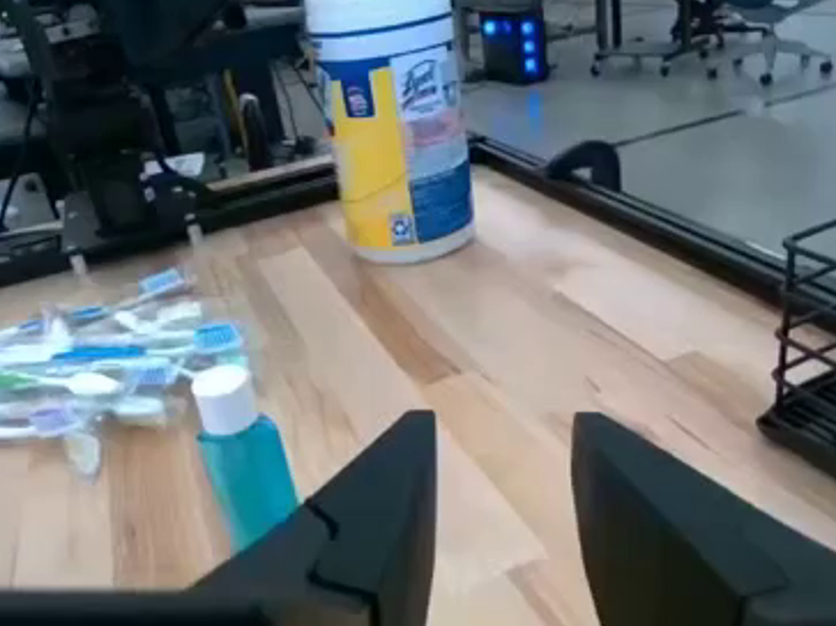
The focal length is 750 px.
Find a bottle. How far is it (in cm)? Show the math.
Pixel: (240, 440)
Endpoints: (205, 466), (279, 441)
Span in pixels = √((279 − 205)² + (466 − 441)²) = 78 px
Real span ≈ 3.2 cm
Distance = focal length × real span ÷ span in pixels = 750 × 3.2 ÷ 78 = 30.8 cm
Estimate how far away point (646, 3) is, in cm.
533.6
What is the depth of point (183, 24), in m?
0.509
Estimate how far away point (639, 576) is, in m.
0.078
